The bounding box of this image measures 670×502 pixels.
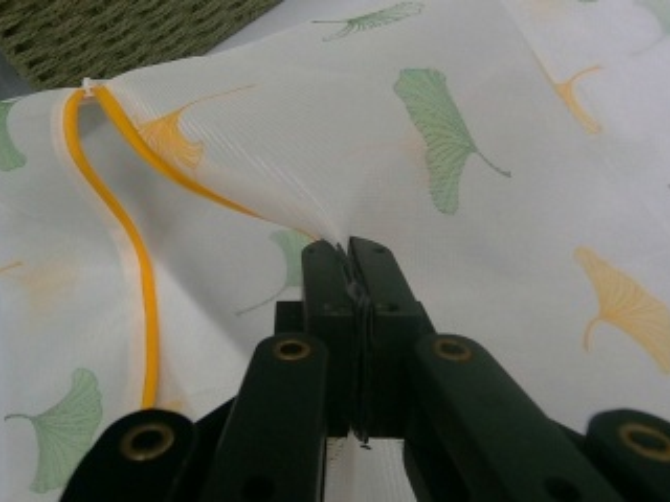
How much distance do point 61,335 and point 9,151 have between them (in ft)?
0.322

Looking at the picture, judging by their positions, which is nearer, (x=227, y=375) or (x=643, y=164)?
(x=227, y=375)

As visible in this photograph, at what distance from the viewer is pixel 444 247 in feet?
0.775

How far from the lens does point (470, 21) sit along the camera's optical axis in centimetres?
29.8

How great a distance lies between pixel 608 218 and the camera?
24.0cm

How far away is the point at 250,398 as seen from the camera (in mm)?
61

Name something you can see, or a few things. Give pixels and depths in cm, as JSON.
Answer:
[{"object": "bag", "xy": [449, 157], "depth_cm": 25.9}]

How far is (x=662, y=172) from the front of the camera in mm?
250

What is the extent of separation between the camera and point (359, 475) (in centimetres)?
18.8

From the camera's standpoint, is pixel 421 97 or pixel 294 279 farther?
pixel 421 97

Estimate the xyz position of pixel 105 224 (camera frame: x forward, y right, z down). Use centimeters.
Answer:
(24.9, -13.0, -1.5)

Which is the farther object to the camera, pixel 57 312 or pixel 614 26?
pixel 614 26

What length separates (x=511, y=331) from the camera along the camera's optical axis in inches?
8.54

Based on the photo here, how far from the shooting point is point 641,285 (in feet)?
0.733

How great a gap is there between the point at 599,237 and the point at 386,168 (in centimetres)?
11.2

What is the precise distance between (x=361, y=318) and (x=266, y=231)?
167 mm

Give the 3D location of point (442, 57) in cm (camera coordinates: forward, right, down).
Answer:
(28.5, 6.6, -12.0)

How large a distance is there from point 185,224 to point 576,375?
20.6 centimetres
